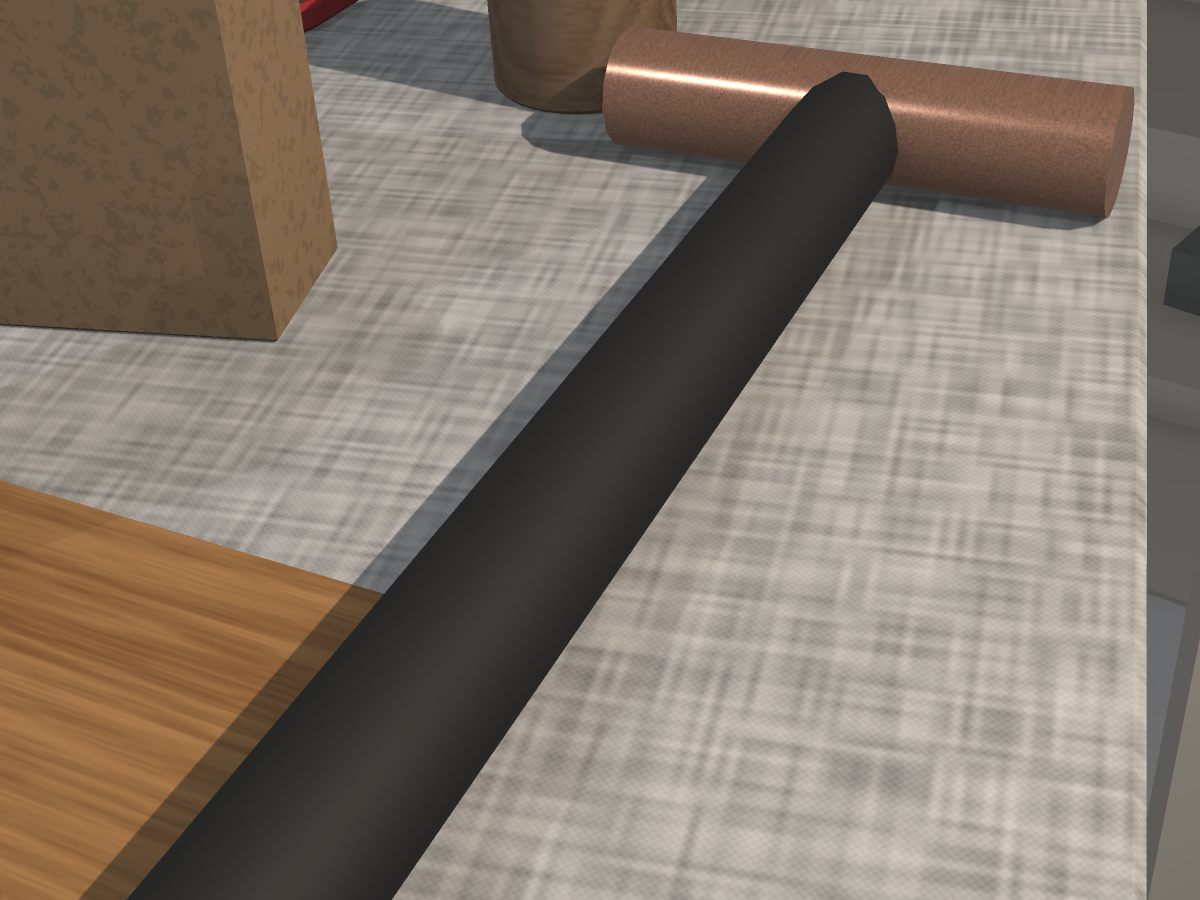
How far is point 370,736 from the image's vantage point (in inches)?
8.19

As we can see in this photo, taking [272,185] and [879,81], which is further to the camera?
[879,81]

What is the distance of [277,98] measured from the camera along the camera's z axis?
0.323 meters

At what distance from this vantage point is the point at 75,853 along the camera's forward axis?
0.227 m

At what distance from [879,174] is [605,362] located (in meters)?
0.102

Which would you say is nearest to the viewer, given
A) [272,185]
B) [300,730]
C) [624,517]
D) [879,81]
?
[300,730]

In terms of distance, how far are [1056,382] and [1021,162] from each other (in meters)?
0.061

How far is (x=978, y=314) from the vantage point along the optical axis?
0.327m

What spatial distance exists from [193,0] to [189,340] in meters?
0.070

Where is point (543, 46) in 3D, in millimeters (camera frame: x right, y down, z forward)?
(-13, -94, 402)

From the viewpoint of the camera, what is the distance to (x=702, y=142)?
0.376 meters

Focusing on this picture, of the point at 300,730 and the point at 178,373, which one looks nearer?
the point at 300,730

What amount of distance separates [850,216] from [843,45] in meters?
0.120

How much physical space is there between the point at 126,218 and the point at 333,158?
0.085 m

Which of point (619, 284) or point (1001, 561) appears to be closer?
point (1001, 561)

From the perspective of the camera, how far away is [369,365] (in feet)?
1.062

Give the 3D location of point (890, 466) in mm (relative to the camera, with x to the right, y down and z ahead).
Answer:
(49, 3, 289)

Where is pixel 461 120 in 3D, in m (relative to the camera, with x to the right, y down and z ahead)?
(-0.033, -0.079, 0.412)

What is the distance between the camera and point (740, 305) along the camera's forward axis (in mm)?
293

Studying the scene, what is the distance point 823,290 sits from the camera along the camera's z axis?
0.338m

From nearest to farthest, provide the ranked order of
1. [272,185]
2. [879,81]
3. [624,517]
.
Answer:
1. [624,517]
2. [272,185]
3. [879,81]

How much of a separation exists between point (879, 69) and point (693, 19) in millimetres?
110

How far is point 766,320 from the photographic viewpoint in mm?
298
